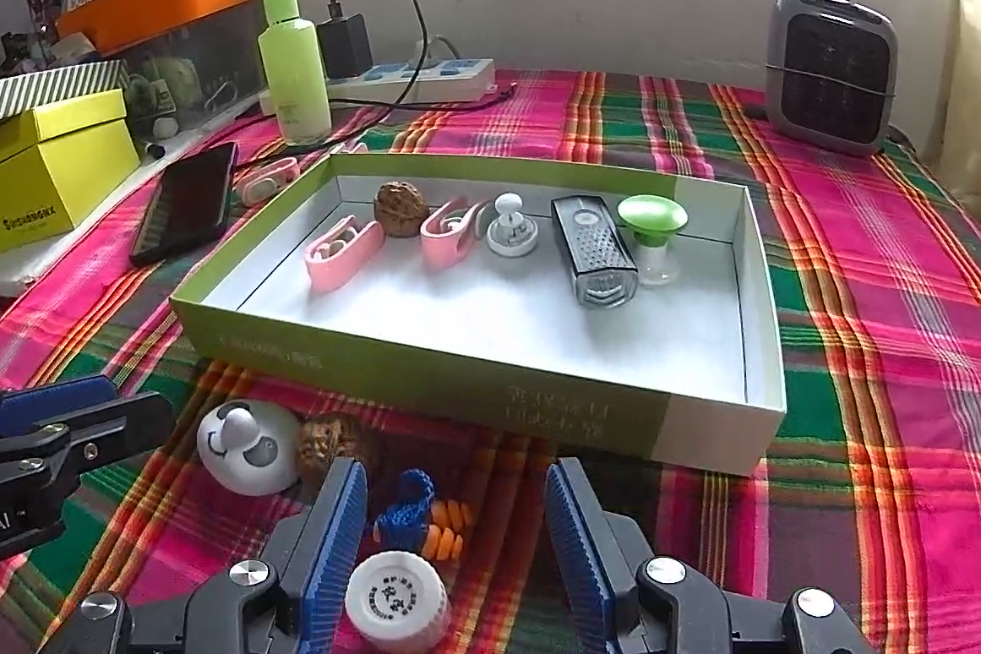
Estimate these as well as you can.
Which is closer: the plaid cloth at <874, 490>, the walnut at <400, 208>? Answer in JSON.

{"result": "plaid cloth"}

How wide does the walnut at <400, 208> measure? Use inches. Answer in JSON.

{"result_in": 1.1}

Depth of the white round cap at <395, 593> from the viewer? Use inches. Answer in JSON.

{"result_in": 4.9}

